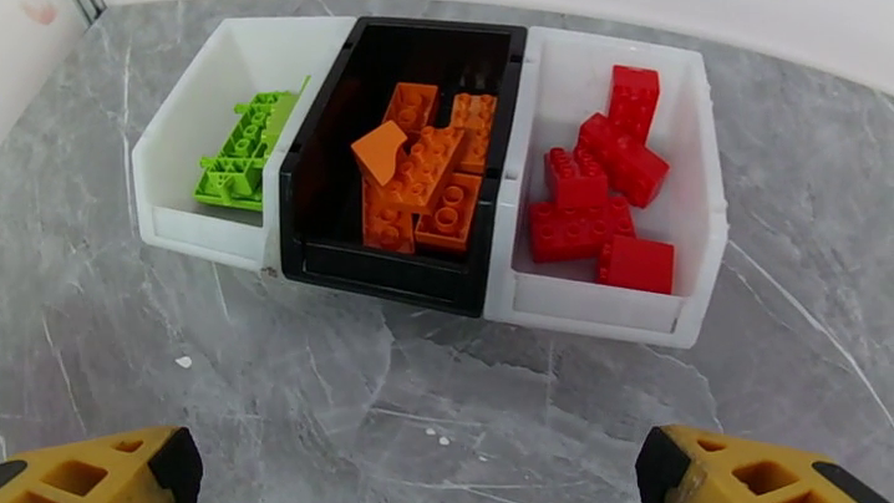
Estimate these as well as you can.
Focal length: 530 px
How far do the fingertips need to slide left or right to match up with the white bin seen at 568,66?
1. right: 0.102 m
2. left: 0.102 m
1
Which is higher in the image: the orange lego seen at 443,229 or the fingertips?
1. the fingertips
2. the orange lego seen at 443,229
2
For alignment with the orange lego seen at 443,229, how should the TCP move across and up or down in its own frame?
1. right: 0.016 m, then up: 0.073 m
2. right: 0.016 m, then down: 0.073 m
2
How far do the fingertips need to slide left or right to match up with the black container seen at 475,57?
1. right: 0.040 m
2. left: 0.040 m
1
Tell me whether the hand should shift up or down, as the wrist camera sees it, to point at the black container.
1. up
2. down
1
